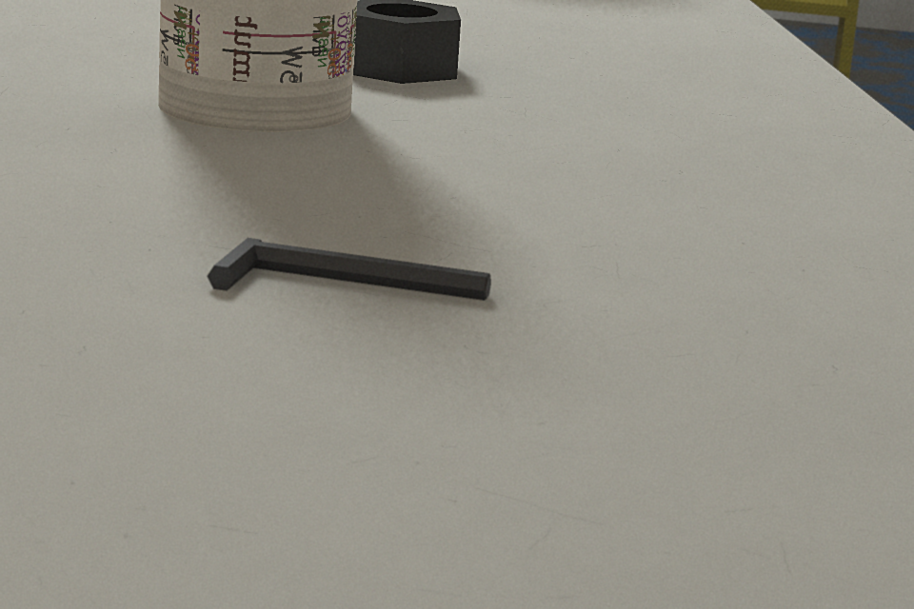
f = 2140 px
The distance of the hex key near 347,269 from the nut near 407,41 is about 22 cm.
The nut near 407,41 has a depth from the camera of 71 cm.
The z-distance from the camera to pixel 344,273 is 51 cm.
